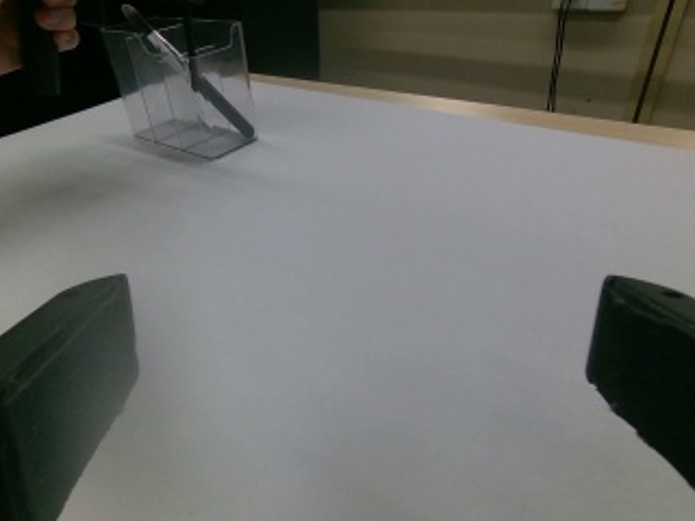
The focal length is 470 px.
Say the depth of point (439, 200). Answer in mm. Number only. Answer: 323
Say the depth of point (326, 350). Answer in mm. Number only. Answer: 217
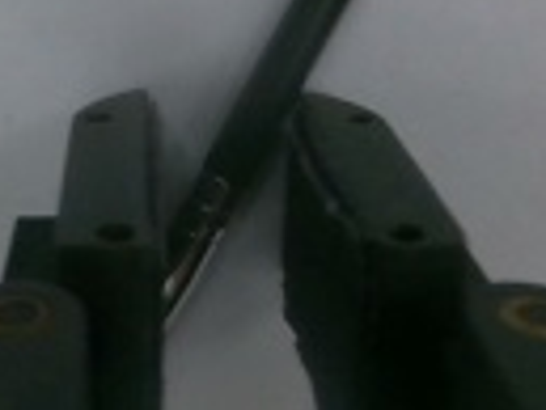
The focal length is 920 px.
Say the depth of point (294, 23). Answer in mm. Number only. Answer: 103
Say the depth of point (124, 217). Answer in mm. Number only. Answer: 74
